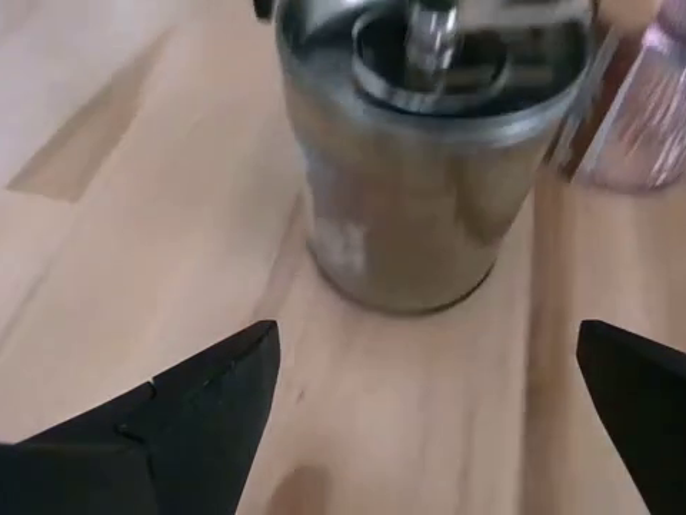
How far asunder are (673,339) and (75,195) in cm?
24.2

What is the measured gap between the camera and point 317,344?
0.17m

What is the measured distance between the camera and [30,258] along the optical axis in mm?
186

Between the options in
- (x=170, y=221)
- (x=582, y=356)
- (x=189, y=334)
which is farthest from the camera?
(x=170, y=221)

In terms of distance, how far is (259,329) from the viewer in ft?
0.33

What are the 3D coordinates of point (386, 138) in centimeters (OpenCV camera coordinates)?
(1.0, -2.8, 10.8)

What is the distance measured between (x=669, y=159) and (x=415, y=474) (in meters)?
0.17

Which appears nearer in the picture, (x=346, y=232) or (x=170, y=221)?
(x=346, y=232)

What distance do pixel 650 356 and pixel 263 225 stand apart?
0.15m

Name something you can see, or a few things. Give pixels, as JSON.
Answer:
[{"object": "pale pink glass holder", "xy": [643, 115]}]

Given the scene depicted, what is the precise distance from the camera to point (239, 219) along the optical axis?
193 mm

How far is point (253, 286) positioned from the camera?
0.581 ft

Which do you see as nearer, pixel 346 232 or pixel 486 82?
pixel 486 82

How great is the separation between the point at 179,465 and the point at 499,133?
0.303 ft

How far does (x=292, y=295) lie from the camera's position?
0.17 metres

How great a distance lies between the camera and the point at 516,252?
7.11 inches

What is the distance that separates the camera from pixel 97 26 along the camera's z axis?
256mm

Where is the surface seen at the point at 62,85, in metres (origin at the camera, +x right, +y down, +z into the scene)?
(-0.132, -0.081, 0.234)
